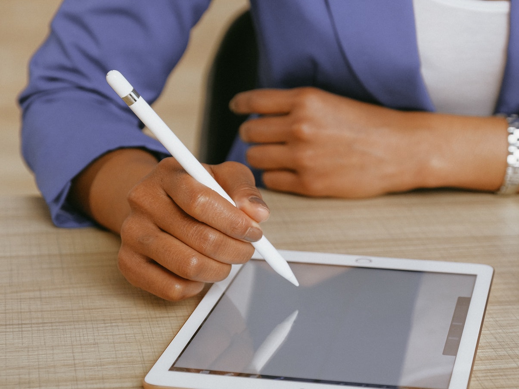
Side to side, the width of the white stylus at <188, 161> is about 8 mm.
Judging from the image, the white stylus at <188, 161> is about 164 mm long.
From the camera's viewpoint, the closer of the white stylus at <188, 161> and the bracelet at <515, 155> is the white stylus.
